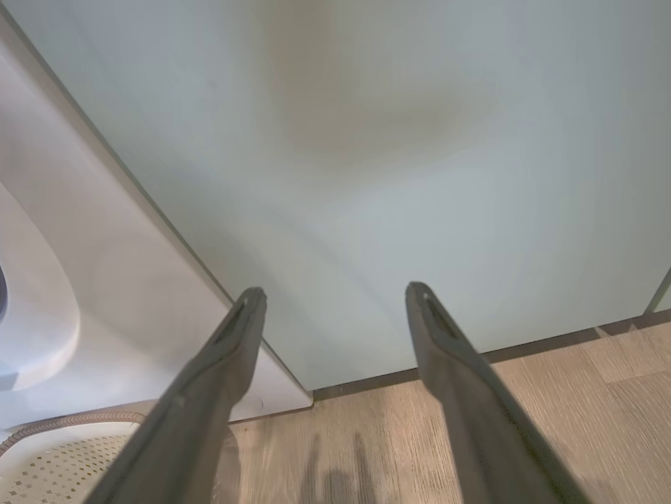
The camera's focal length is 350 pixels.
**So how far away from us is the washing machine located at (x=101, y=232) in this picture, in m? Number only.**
0.240

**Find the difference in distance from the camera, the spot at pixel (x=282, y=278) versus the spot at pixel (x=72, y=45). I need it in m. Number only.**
0.132

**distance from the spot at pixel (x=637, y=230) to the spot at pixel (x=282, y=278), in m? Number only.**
0.317

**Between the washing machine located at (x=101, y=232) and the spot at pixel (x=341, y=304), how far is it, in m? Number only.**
0.203

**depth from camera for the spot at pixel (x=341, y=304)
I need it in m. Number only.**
0.324

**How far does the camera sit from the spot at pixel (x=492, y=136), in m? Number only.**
0.216

